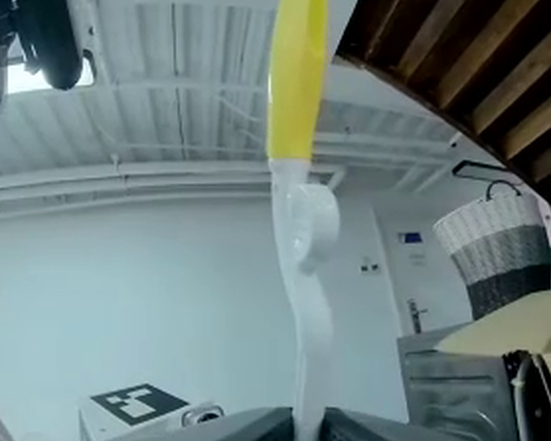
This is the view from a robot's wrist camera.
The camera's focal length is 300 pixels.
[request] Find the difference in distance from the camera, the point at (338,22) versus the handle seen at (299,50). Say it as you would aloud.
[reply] Four feet
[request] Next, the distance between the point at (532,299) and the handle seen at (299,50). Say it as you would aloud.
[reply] Three feet
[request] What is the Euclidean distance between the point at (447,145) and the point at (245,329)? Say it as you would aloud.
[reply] Eight feet
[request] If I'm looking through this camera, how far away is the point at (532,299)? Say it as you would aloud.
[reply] Two feet
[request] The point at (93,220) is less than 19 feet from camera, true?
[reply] Yes
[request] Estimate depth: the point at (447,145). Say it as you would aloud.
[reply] Eight feet
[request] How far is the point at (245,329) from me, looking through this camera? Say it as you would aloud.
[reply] Seven feet
